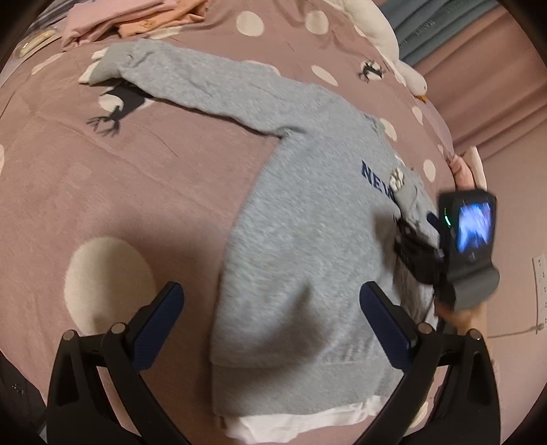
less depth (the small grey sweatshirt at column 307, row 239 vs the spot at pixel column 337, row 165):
The small grey sweatshirt at column 307, row 239
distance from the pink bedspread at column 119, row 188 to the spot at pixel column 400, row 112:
61.5 cm
